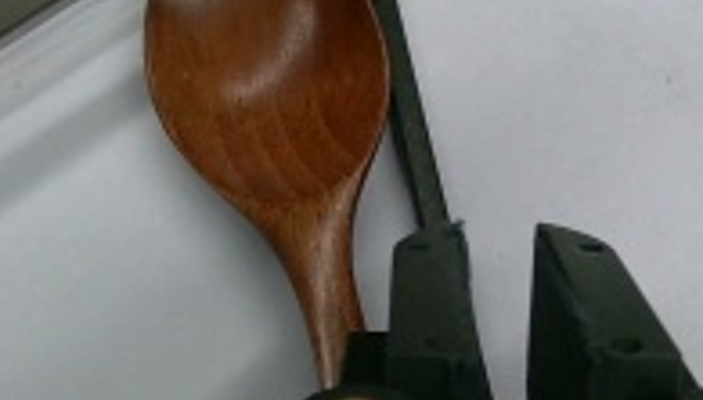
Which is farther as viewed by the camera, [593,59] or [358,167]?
[593,59]

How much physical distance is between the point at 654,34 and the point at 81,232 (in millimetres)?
116

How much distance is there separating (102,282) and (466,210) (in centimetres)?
6.4

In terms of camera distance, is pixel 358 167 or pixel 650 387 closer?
pixel 650 387

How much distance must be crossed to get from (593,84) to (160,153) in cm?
8.3

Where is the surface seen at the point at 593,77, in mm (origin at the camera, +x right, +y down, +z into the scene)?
(48, -24, 151)

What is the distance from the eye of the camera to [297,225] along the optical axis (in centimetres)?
12.5

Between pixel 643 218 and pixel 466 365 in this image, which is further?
pixel 643 218

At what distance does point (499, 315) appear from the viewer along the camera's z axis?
0.422ft

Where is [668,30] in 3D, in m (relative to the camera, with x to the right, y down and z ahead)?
(0.065, -0.035, 0.156)

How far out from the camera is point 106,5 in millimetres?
167

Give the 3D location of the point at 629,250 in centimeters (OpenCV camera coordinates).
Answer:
(4.9, 0.9, 13.3)

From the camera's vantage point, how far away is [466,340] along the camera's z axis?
7.9cm

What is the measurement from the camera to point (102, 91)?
156 mm

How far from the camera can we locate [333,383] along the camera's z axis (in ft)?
0.330

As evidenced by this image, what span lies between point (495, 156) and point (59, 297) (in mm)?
80

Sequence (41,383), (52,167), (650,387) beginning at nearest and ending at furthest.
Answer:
(650,387)
(41,383)
(52,167)

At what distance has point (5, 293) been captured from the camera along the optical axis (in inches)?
5.36

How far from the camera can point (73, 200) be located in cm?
14.5

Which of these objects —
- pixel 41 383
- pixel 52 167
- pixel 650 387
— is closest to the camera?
pixel 650 387

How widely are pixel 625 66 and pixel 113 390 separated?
0.364 ft

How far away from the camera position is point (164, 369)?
12.8 centimetres
